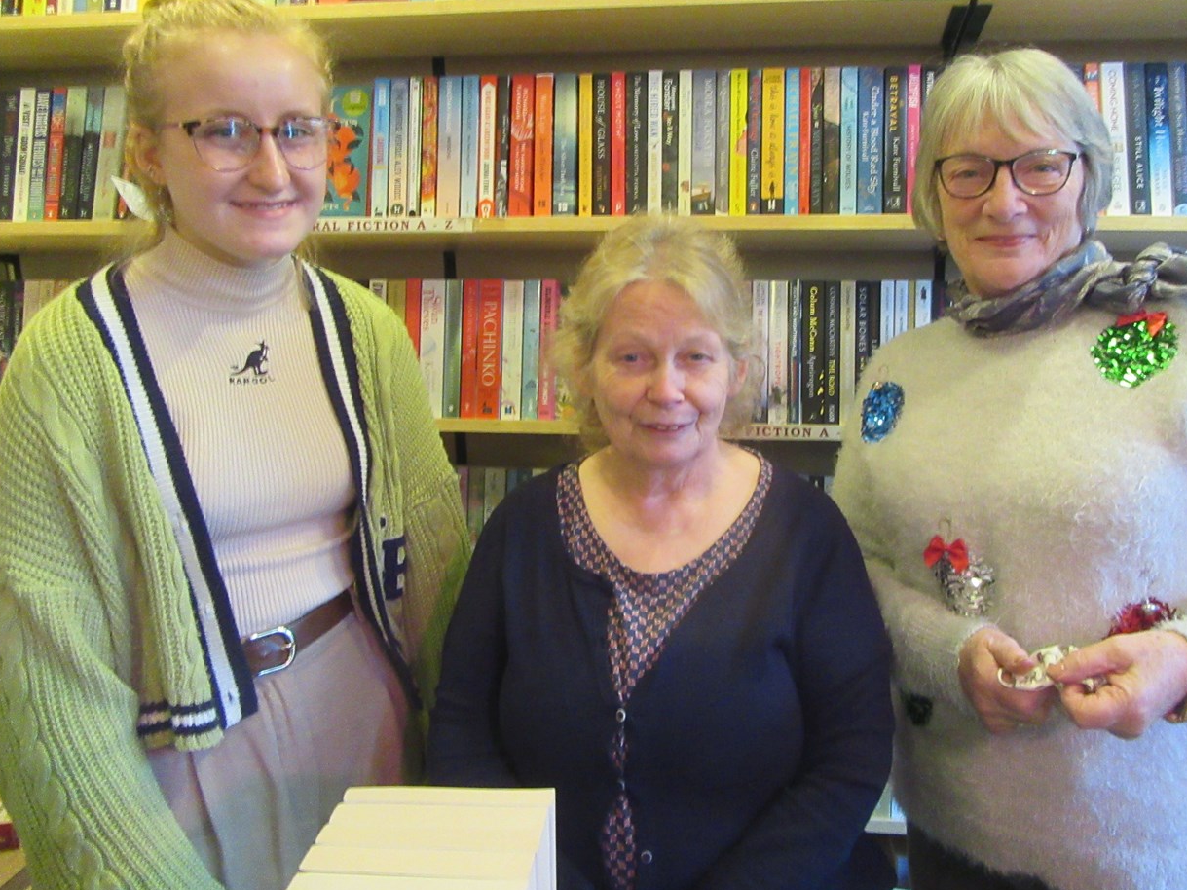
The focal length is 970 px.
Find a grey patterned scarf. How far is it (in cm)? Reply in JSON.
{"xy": [1104, 287], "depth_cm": 82.3}
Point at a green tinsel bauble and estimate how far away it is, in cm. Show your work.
Position in the image: (1133, 352)
Edges: (1094, 364), (1176, 339)
Size in the image = sqrt((1176 - 1094)**2 + (364 - 339)**2) = 86 px
Actual size ~ 7.1 cm
Distance = focal length * actual size / size in the image = 970 * 7.1 / 86 = 80.1 cm
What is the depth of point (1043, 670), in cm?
75.9
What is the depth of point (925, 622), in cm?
84.5
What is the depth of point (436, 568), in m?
0.969
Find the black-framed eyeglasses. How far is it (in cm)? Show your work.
Position in the image: (246, 141)
Edges: (164, 126), (329, 142)
Size in the image = sqrt((329 - 164)**2 + (142 - 126)**2) = 166 px
Actual size ~ 13.8 cm
Distance = focal length * actual size / size in the image = 970 * 13.8 / 166 = 80.6 cm
